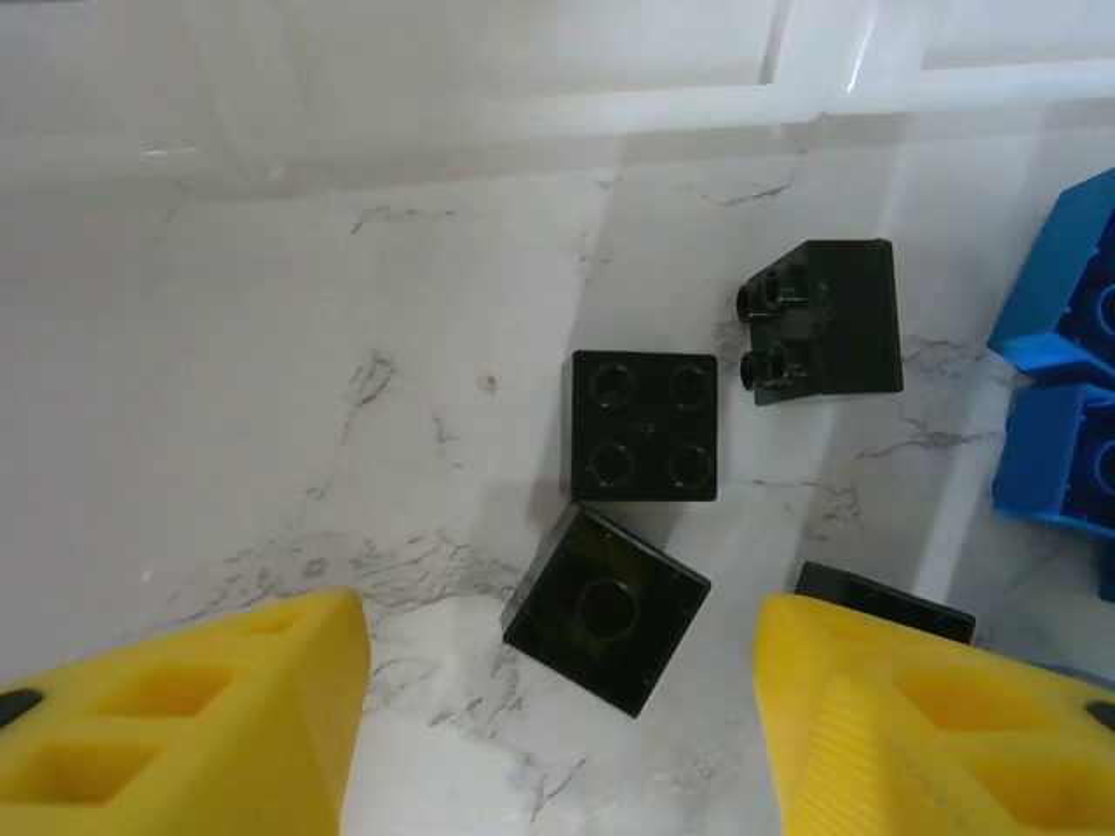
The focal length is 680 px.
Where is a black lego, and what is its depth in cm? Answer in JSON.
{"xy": [607, 608], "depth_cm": 13.8}
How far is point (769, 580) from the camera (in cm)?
16.4
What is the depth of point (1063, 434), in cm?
15.2
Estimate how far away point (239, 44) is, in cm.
11.3
